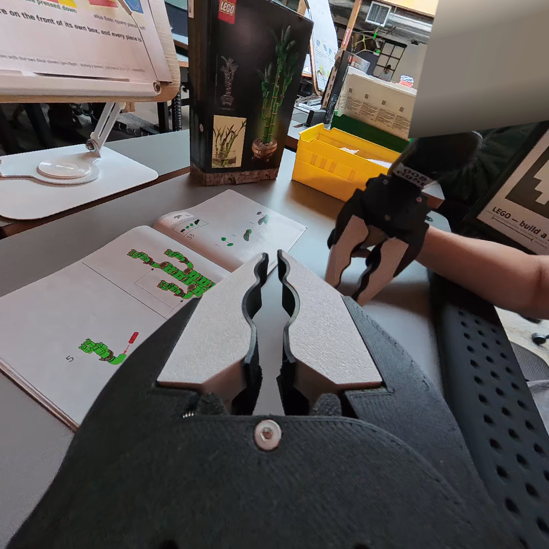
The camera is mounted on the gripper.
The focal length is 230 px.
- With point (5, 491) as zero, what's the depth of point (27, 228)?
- 13.9 centimetres
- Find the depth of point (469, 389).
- 23.9 centimetres
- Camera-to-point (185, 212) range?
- 36.1 centimetres
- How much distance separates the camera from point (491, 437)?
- 20.7 centimetres
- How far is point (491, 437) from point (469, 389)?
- 4.2 centimetres
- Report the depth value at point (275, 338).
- 24.9 centimetres
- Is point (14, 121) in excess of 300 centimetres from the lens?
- No
